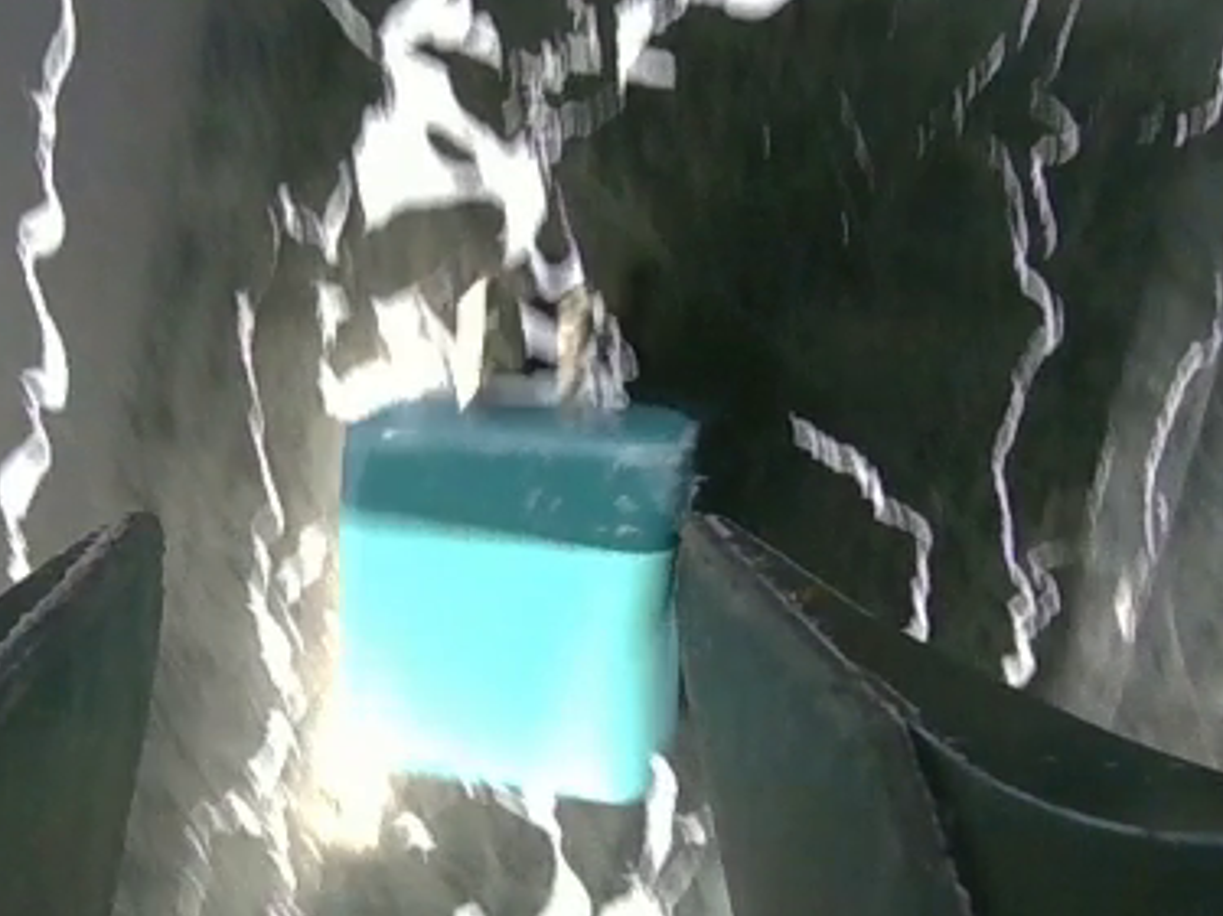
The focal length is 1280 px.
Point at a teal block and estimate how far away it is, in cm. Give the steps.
Location: (507, 532)
Edge pixels: (342, 587), (668, 607)
Apparent size = √((668 − 342)² + (607 − 587)²) = 327 px
Actual size ≈ 3.9 cm
Depth = focal length × actual size ÷ apparent size = 1280 × 3.9 ÷ 327 = 15.3 cm
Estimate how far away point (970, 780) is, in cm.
7.3
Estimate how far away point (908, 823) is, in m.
0.077
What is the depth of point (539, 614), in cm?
14.9
